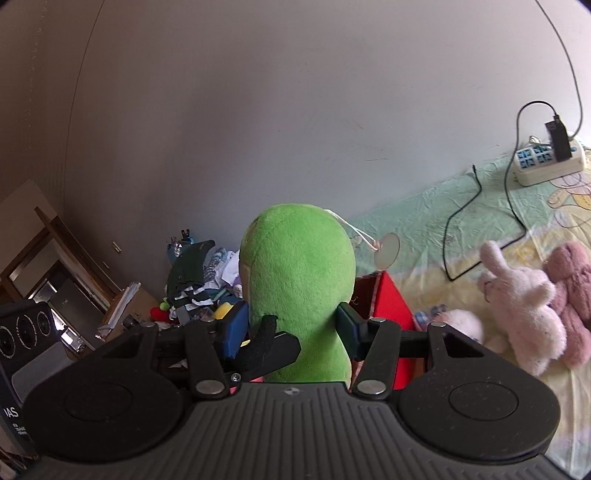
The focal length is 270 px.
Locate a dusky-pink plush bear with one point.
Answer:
(569, 281)

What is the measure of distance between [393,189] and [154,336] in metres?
0.681

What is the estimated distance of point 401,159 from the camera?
0.607 metres

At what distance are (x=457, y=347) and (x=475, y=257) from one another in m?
0.379

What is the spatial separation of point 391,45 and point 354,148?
27.5 cm

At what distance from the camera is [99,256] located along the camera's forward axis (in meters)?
1.931

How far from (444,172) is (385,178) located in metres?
0.155

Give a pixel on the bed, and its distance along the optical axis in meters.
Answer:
[436, 225], 0.498 meters

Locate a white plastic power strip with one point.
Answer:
(547,162)

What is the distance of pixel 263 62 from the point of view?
0.568 metres

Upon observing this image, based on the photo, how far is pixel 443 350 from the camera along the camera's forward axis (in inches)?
2.61

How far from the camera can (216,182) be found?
2.907ft

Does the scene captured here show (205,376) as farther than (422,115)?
No

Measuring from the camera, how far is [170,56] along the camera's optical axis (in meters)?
0.625

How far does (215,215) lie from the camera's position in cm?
99.4

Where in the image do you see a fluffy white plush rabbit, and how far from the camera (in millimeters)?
[517,299], 204 millimeters

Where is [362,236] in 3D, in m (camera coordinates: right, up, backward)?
(0.164, 0.008, -0.643)

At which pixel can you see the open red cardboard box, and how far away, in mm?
(388, 299), 292 mm

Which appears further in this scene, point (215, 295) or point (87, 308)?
point (87, 308)

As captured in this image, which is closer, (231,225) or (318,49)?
(318,49)

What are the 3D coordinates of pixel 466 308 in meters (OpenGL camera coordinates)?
(0.237, -0.094, -0.314)

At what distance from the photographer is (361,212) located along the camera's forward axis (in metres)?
0.750
